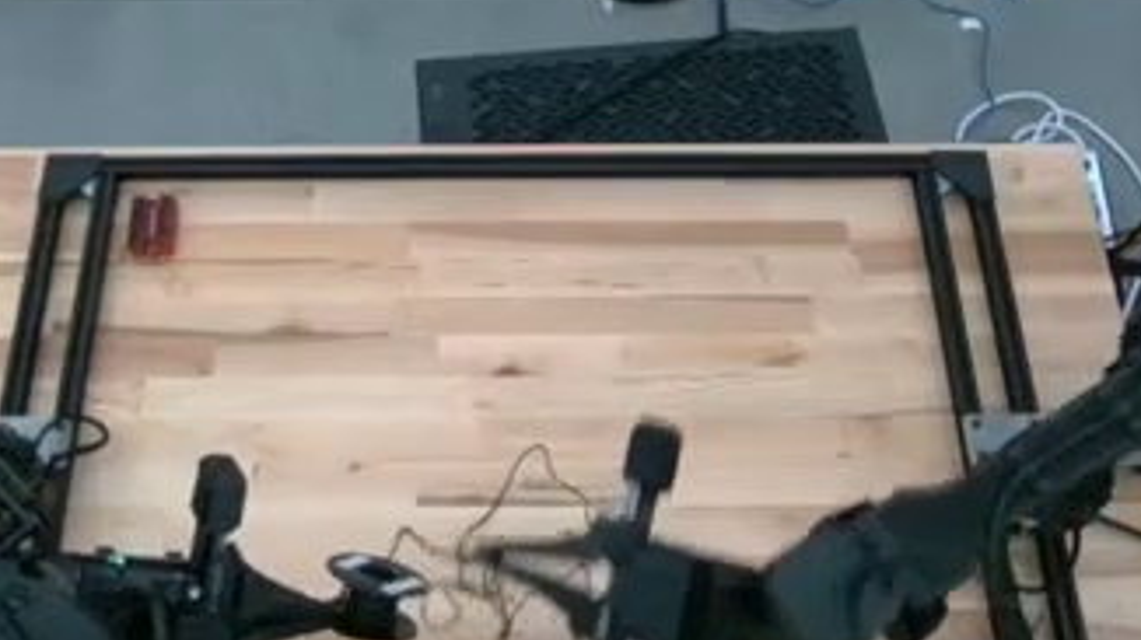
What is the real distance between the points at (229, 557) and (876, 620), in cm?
37.1
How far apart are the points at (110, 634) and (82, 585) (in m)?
0.032
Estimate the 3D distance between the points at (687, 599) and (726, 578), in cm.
6.0
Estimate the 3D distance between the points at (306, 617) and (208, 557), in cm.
7.6
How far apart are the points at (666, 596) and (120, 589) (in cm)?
30.2
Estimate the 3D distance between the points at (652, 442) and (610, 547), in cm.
6.3
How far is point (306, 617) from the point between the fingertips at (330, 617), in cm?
2.1
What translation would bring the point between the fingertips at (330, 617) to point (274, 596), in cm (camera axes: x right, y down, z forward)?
-3.0, -2.0, -2.9
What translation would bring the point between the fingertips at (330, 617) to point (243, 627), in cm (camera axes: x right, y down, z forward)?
-4.9, -0.1, -2.9
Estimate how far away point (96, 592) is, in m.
0.624
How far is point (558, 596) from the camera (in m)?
0.623
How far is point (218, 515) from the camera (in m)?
0.632
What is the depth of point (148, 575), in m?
0.643
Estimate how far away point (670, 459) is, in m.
0.626
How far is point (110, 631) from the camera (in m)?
0.626
